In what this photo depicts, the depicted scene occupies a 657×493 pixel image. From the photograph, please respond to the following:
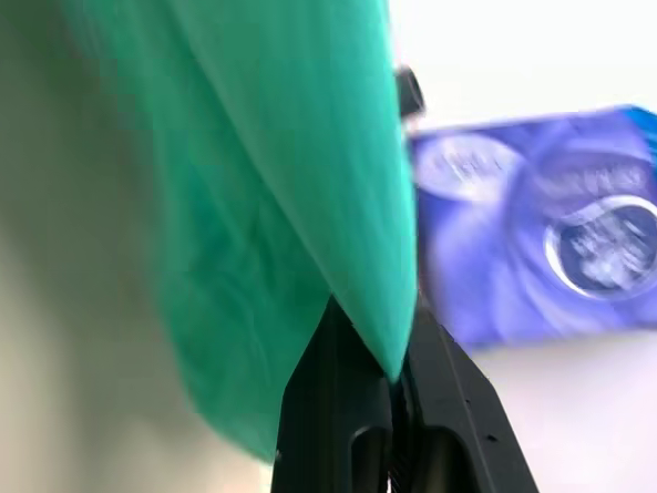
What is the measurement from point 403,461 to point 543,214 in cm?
42.6

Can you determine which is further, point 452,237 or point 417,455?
point 452,237

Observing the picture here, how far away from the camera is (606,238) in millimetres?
419

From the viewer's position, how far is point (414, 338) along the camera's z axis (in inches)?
2.74

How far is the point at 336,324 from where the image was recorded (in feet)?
0.230

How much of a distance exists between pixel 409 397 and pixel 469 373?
0.011 meters

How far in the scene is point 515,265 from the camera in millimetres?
426

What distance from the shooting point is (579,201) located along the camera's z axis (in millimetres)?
433

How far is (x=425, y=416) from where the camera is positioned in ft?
0.201

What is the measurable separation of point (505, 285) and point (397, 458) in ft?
1.282

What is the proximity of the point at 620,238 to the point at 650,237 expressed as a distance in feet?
0.084

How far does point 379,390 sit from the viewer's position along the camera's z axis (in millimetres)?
65

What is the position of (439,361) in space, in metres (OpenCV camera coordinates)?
(0.017, 0.018, 0.068)

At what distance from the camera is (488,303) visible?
0.421 meters

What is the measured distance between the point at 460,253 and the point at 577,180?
0.459ft

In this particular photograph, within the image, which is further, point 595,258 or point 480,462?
point 595,258

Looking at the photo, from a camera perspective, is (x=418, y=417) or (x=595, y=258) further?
(x=595, y=258)

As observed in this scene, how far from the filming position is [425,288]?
445 mm

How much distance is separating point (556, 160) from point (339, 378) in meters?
0.463

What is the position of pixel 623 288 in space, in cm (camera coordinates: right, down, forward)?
(27.3, 3.9, 40.4)

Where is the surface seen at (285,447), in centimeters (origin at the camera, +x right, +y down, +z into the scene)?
(-0.6, 2.8, 6.0)
